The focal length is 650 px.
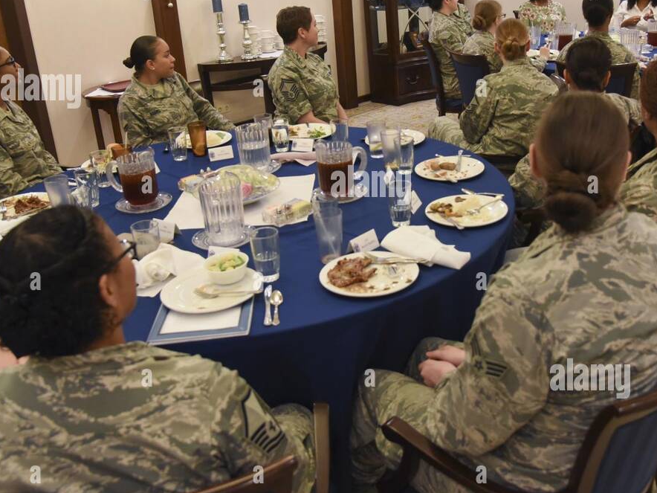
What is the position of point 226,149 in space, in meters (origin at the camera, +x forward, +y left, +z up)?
(2.91, 0.45, 0.43)

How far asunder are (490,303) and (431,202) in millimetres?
1021

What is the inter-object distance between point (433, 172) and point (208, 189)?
35.5 inches

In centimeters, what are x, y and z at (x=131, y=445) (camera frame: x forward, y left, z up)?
(109, 32, -32)

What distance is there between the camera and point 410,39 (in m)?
6.81

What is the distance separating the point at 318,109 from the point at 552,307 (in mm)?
2933

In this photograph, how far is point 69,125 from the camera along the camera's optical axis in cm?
512

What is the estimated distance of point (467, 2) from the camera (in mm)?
7584

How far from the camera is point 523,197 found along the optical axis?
108 inches

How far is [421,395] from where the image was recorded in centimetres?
164

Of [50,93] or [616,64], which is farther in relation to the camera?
[50,93]

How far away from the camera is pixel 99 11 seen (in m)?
5.08

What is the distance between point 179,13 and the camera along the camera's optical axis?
552cm

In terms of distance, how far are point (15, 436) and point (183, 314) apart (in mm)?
633

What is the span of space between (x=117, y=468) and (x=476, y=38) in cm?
404

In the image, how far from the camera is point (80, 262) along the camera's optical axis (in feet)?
3.56

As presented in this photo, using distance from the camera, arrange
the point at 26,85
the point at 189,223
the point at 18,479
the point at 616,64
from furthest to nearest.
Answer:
the point at 26,85, the point at 616,64, the point at 189,223, the point at 18,479

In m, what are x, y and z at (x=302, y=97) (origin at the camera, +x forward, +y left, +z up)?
(3.78, 0.15, 0.87)

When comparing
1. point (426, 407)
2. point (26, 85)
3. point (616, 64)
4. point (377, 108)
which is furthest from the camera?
point (377, 108)

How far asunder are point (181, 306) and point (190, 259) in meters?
0.27

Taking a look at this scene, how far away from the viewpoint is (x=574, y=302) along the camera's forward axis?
115 centimetres

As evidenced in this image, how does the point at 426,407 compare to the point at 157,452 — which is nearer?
the point at 157,452

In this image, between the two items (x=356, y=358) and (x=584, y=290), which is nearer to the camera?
(x=584, y=290)
